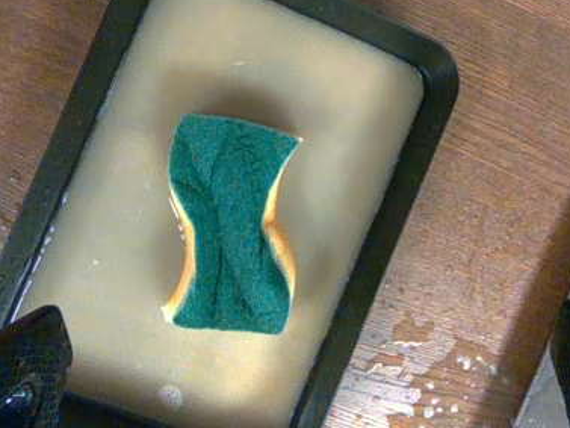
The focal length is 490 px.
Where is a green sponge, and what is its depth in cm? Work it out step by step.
Pixel: (230, 155)
Opposite edges: (227, 328), (236, 120)
Apparent span = sqrt((236 - 227)^2 + (328 - 120)^2) = 208 px
Actual span: about 11.3 cm
Distance from the camera = focal length * actual span / apparent span = 490 * 11.3 / 208 = 26.6 cm
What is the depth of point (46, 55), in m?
0.286
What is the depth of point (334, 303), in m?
0.302
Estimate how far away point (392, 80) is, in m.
0.306
